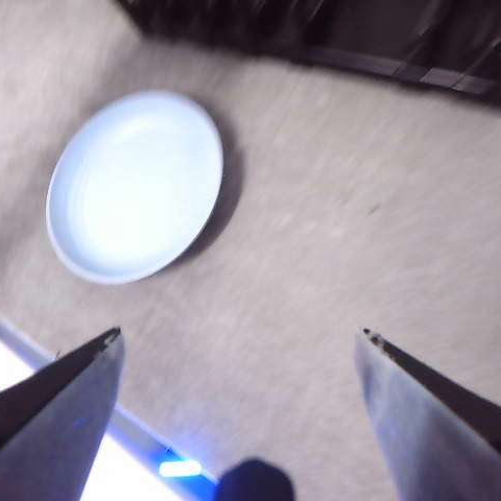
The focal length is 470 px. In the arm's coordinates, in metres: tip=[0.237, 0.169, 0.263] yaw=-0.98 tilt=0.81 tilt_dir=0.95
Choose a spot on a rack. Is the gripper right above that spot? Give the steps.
Rack: at (343, 30)
Going straight down, the gripper lands at: (361, 399)
Gap right in the picture ≈ 0.013 m, ignoring height (the point only appears left of the landing spot because of the viewpoint)
Gap up in the picture ≈ 0.331 m
Picture right, in the arm's axes = (cos(yaw), sin(yaw)) = (cos(-0.98), sin(-0.98)) = (0.557, -0.830)
Picture up, in the arm's axes = (-sin(yaw), cos(yaw)) = (0.830, 0.557)
Move = gap right * picture right + gap up * picture up = 0.013 * (0.557, -0.830) + 0.331 * (0.830, 0.557) = (0.282, 0.174) m
New position = tip + move = (0.237, 0.169) + (0.282, 0.174) = (0.519, 0.343) m
Distance to move = sqrt(0.282^2 + 0.174^2) = 0.331 m
Lined up (within 0.02 m)? 0.331 >= 0.02, so no
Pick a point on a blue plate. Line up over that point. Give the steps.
Blue plate: at (136, 187)
Going straight down, the gripper lands at: (361, 399)
Gap right in the picture ≈ -0.210 m
Gap up in the picture ≈ 0.212 m
Picture right, in the arm's axes = (cos(yaw), sin(yaw)) = (cos(-0.98), sin(-0.98)) = (0.557, -0.830)
Picture up, in the arm's axes = (-sin(yaw), cos(yaw)) = (0.830, 0.557)
Move = gap right * picture right + gap up * picture up = -0.210 * (0.557, -0.830) + 0.212 * (0.830, 0.557) = (0.059, 0.292) m
New position = tip + move = (0.237, 0.169) + (0.059, 0.292) = (0.296, 0.461) m
Distance to move = sqrt(0.059^2 + 0.292^2) = 0.298 m
Lined up before the move (within 0.02 m)? 0.298 >= 0.02, so no
